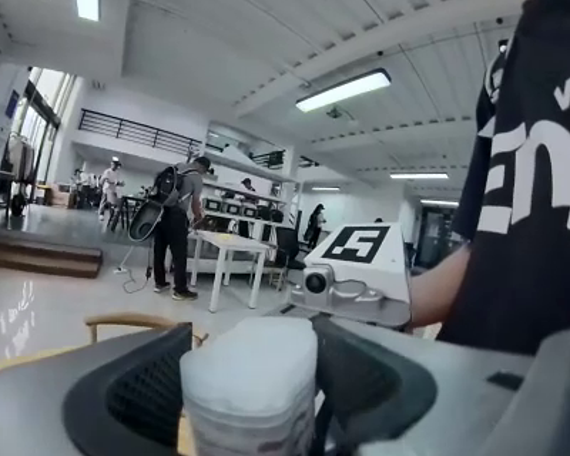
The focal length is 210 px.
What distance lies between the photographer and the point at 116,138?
3.58 m

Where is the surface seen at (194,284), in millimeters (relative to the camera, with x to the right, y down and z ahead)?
(-1190, 770, 2663)

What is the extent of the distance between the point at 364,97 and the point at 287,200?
90.04 inches

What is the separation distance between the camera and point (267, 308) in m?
2.49

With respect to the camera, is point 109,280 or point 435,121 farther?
point 435,121

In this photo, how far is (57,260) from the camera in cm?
169.4

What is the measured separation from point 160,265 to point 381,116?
3.70 meters

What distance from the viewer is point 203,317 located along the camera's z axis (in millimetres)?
1947

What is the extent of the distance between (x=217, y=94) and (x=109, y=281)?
313.5 cm

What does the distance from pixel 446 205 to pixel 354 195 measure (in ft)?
8.00

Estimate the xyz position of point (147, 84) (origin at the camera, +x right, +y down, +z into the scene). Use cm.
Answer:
(-197.6, -215.0, 239.5)

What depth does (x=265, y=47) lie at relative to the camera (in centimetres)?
189.9

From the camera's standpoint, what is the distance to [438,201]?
4.98 meters

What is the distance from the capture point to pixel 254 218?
344.3 cm

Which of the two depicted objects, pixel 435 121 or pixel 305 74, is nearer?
pixel 305 74

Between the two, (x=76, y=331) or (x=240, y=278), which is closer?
(x=76, y=331)

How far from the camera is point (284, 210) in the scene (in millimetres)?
4165
